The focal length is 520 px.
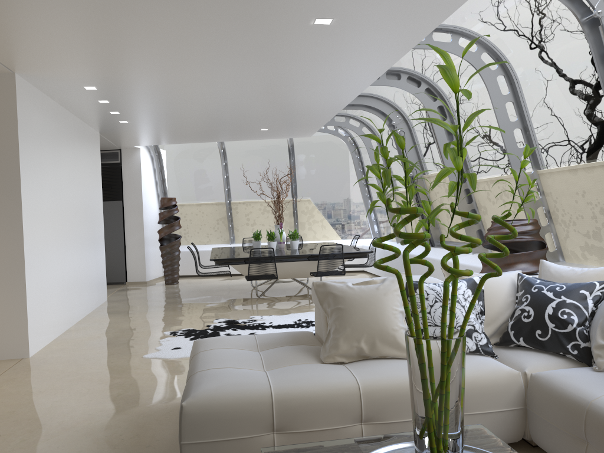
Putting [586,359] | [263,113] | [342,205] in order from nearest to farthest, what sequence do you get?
[586,359], [263,113], [342,205]

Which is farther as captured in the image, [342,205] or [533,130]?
[342,205]

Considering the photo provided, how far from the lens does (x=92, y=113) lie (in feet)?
24.3

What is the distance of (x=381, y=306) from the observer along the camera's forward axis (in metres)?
3.15

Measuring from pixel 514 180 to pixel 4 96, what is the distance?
5586 mm

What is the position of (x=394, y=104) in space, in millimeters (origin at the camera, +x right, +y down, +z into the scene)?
(1499, -1966, 8442)

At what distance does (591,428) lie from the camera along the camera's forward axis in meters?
2.35

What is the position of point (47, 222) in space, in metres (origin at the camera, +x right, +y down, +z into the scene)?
(-2.97, -0.04, 6.09)

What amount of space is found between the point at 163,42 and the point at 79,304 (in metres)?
4.31

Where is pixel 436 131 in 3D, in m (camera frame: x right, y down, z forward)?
(1.83, -1.29, 7.09)

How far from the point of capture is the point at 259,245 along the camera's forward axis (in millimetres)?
9316

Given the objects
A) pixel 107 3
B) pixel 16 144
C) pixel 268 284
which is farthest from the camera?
pixel 268 284

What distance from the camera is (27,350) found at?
5.35 metres

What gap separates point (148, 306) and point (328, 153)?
214 inches

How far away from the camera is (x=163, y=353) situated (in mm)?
5305

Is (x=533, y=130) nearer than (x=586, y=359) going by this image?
No

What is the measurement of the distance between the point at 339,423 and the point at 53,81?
4.90 m

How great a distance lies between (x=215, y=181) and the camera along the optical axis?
39.8 ft

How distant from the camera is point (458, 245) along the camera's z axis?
26.1ft

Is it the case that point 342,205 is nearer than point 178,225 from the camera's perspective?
No

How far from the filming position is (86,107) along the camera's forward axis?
701 cm

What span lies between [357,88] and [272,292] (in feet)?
13.8

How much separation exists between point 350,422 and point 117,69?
4266mm
